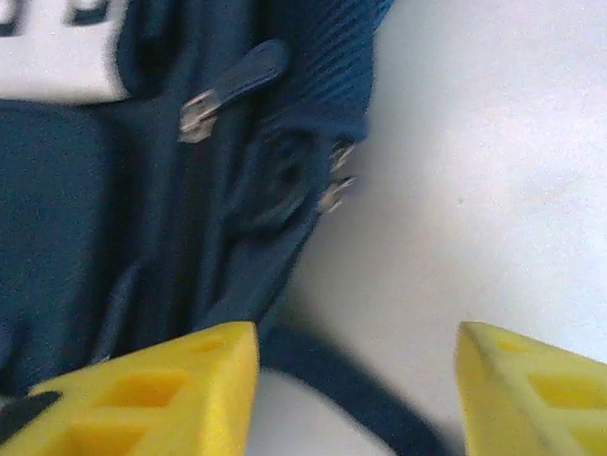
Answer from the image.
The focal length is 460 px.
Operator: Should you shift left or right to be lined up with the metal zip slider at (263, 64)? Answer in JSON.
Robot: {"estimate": "left"}
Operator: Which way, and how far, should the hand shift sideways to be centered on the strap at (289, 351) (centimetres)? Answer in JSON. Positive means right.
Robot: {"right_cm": -3}
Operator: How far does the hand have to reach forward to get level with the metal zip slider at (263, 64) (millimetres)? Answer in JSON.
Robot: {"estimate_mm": 83}
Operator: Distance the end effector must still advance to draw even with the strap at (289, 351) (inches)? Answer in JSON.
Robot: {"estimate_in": 3}
